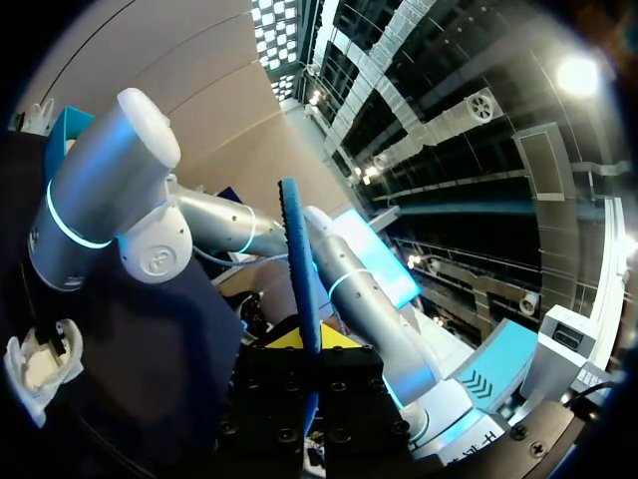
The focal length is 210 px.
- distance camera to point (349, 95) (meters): 6.00
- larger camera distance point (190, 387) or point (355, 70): point (355, 70)
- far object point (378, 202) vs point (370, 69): point (378, 202)
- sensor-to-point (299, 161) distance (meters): 2.26
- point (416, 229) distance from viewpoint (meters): 7.86
